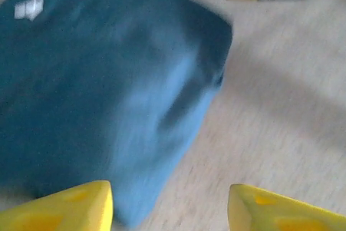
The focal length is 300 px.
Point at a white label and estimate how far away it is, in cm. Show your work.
Location: (28, 8)
Opposite edges: (15, 5), (41, 9)
Apparent span = sqrt((41 - 15)^2 + (9 - 5)^2) = 26 px
Real span ≈ 1.8 cm
Distance = focal length * real span / apparent span = 300 * 1.8 / 26 = 20.8 cm
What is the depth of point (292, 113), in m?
0.32
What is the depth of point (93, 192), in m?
0.08
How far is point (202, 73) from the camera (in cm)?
25.4
